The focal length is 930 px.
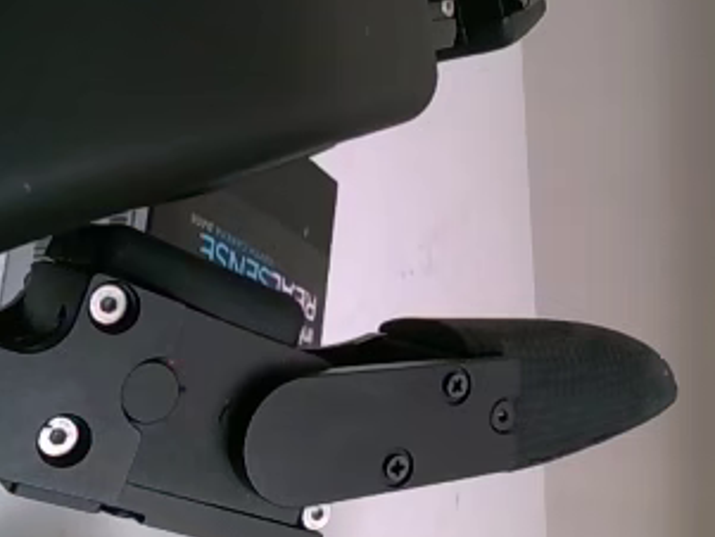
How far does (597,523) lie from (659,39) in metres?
0.257

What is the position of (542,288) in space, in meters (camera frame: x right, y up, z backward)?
(0.097, -0.011, -0.489)

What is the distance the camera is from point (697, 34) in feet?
1.399

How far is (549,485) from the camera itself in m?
0.515

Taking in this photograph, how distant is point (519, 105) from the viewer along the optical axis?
46.5 cm

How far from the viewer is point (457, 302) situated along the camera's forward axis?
400 mm

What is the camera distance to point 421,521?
37.5cm

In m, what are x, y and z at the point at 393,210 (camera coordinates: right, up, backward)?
(0.013, 0.021, -0.345)

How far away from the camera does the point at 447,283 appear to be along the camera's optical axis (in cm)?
38.9

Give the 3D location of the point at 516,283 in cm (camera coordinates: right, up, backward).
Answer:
(7.9, -0.8, -46.6)

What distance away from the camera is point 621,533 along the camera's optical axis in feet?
1.647

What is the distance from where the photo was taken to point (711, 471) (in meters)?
0.471

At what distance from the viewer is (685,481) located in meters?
0.479
